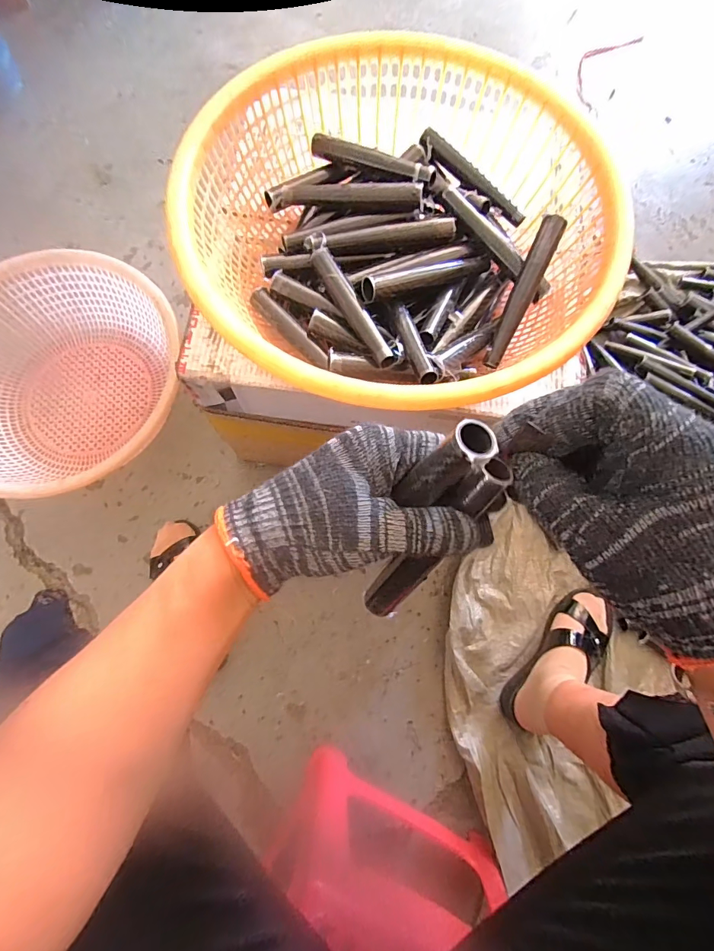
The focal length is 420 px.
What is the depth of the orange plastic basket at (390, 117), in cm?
42.4
